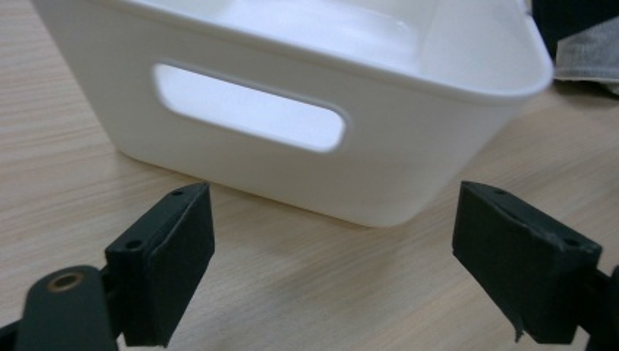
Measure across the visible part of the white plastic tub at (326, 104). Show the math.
True span ≈ 17.1 cm
Edge pixels: (97, 113), (514, 113)
Span in the image = 514 − 97 = 417 px
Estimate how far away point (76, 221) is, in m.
0.148
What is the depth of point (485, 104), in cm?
9.5
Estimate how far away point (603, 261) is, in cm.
18.5
